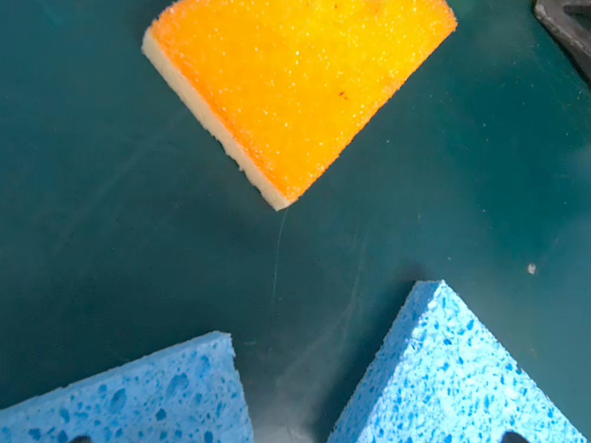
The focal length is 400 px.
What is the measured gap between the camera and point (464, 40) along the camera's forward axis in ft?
0.66

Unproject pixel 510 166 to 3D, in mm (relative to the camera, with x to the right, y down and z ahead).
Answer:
(110, -26, 204)

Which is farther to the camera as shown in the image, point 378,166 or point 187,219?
point 378,166

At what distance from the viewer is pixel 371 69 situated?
149 mm

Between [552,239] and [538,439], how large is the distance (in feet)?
0.31

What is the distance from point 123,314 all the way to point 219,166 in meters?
0.05

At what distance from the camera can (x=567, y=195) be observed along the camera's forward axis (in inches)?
8.71

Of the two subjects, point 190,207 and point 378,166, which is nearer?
point 190,207

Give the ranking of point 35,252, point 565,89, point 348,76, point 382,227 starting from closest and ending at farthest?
point 35,252, point 348,76, point 382,227, point 565,89

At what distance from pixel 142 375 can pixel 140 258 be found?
33 millimetres

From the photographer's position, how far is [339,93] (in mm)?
142

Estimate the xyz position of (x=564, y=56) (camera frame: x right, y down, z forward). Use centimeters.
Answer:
(15.9, -9.2, 23.5)

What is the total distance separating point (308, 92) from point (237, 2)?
0.04m

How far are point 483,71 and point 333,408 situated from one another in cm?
16.9

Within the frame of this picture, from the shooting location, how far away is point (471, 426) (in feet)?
0.52

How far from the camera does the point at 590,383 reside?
211mm

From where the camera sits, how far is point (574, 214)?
0.727 feet

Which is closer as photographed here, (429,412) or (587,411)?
(429,412)

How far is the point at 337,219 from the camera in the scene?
15.9 centimetres

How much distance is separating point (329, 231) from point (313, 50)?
0.06 m

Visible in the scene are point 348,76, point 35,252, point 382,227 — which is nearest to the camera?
point 35,252

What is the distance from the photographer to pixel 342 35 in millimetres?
145

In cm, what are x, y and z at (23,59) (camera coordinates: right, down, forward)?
(-8.2, -4.6, 12.0)
